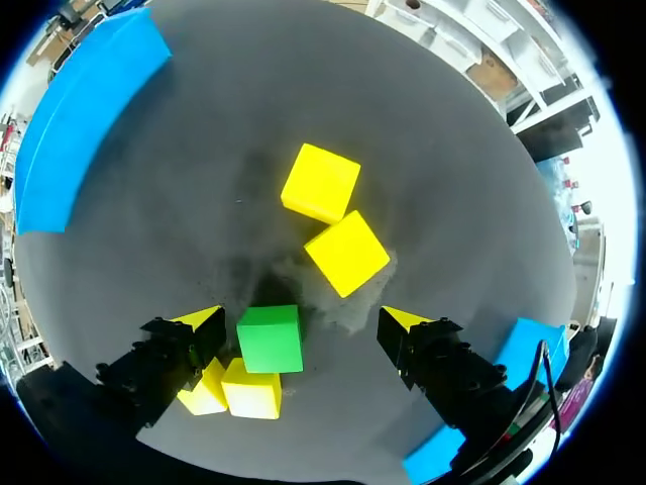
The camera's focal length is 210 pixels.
Comparing the surface at (195, 227) and the green cube at (271, 340), the more distant object is the surface at (195, 227).
Looking through the camera, the surface at (292, 82) is about 121 mm away.
The z-distance from the camera to the surface at (222, 257) is 116 mm.
The surface at (311, 366) sits 116 mm from the camera.
The distance from the camera to the surface at (367, 314) comes out to 118 mm.
